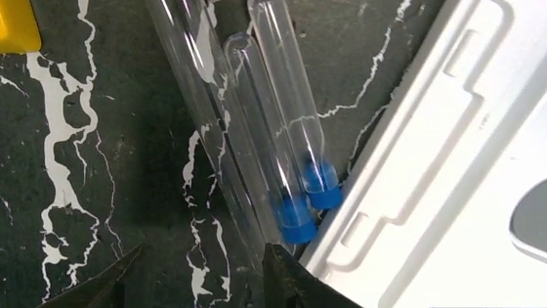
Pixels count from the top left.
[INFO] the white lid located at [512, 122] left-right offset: 11.1 centimetres right
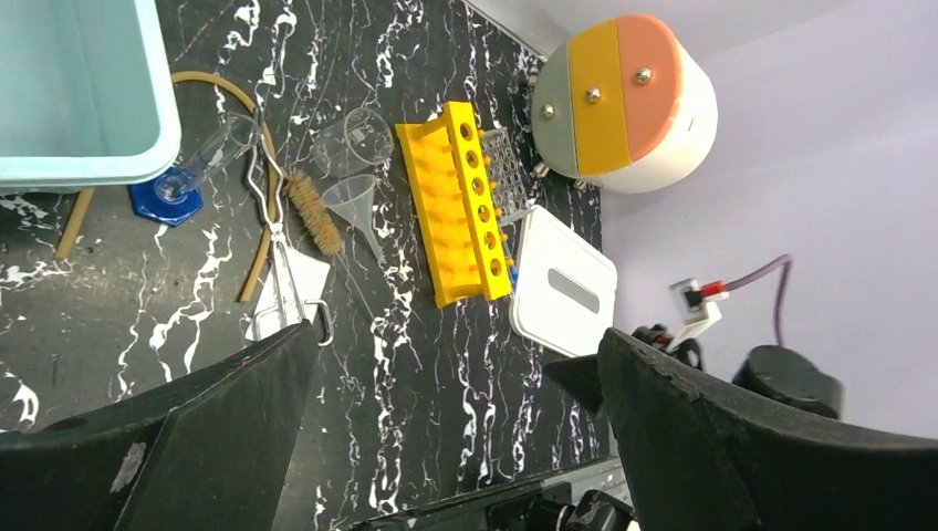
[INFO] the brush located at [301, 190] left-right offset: 15.4 centimetres left
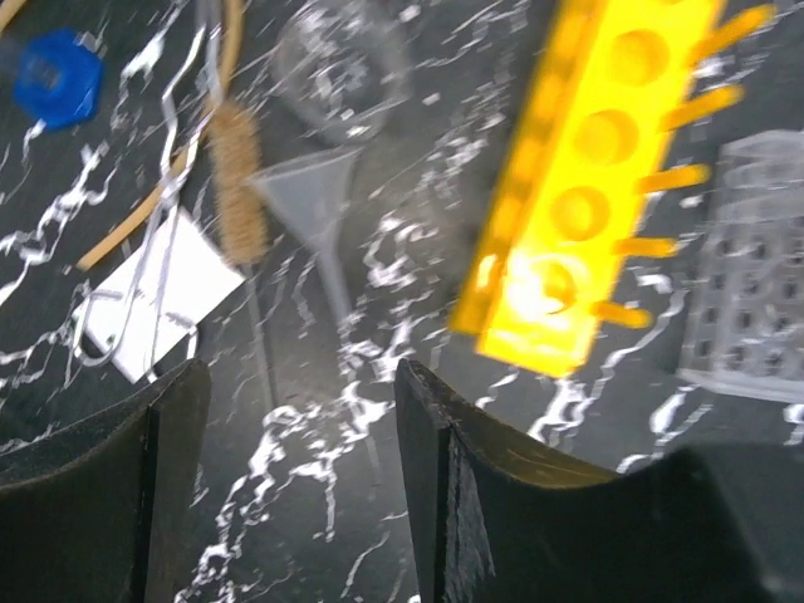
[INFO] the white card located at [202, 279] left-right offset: 6.6 centimetres left
